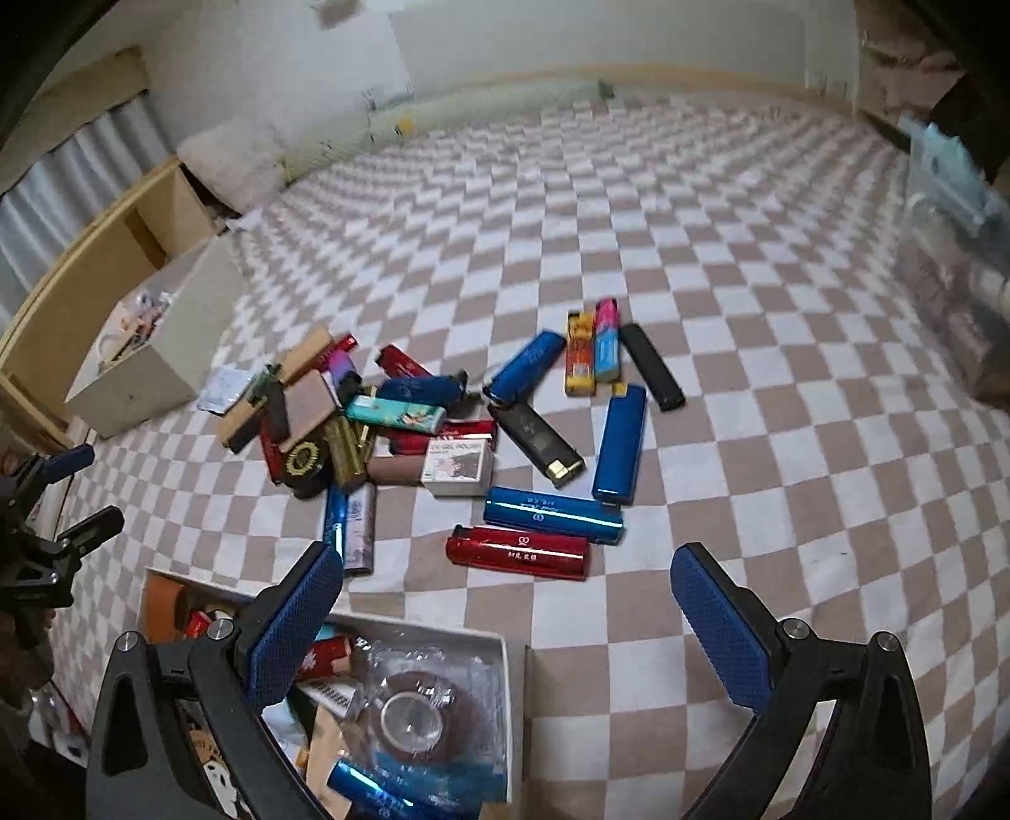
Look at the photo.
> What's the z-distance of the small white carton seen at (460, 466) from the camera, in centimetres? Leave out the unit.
23.6
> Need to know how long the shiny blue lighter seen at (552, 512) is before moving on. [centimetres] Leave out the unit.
8.2
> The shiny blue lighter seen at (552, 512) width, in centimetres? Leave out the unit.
2.2
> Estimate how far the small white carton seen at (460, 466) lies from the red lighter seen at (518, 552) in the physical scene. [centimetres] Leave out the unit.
6.4
